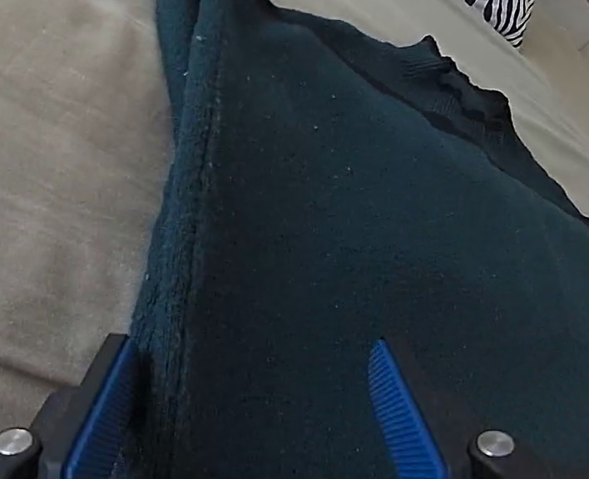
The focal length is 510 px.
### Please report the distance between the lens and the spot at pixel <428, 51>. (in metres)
Around 0.339 metres

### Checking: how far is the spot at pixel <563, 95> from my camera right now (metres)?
Around 0.733 metres

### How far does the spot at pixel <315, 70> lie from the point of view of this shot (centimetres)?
Around 23.2 centimetres

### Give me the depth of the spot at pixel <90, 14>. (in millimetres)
Around 173 millimetres

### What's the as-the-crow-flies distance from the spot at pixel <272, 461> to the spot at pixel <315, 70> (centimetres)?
Around 17.5 centimetres

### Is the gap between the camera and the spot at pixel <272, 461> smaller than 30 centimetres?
Yes

